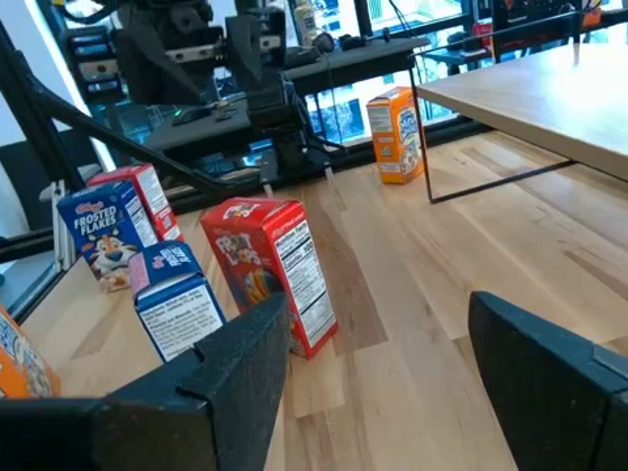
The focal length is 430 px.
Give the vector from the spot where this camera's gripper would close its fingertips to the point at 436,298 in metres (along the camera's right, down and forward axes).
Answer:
(0.089, 0.037, 0.257)

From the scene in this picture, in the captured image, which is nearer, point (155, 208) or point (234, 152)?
point (155, 208)

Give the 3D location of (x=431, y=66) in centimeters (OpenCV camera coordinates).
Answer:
(77.6, -112.0, 275.2)

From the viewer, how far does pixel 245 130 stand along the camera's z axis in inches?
42.60

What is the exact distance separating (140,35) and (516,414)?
350 millimetres

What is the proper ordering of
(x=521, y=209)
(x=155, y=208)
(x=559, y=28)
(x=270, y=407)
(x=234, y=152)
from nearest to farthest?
(x=270, y=407)
(x=521, y=209)
(x=155, y=208)
(x=234, y=152)
(x=559, y=28)

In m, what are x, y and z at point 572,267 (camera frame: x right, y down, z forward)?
(0.225, 0.028, 0.352)

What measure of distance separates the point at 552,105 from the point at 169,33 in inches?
12.03

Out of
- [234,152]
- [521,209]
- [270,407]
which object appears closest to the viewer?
[270,407]

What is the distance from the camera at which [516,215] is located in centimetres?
45.7

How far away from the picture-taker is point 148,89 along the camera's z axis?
0.343m

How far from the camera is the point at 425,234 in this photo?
0.472m

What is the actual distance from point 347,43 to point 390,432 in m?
1.291

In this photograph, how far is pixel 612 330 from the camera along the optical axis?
0.281 meters

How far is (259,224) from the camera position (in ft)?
0.955

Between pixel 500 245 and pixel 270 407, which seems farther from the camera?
pixel 500 245

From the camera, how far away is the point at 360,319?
0.367 metres

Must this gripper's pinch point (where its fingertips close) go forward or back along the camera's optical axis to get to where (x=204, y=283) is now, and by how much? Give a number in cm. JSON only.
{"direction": "forward", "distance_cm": 13.7}

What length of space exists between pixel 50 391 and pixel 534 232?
467 millimetres

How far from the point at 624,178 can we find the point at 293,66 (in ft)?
3.413

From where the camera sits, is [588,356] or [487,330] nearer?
[588,356]

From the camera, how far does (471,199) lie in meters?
0.519

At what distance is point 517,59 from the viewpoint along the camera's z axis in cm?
45.7

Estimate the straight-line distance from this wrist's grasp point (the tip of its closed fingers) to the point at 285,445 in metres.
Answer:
0.207

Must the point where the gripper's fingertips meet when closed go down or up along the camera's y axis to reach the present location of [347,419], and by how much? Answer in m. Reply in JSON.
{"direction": "down", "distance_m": 0.103}

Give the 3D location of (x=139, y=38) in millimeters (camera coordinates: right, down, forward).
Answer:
(-129, -147, 324)

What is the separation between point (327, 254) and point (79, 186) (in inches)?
18.67
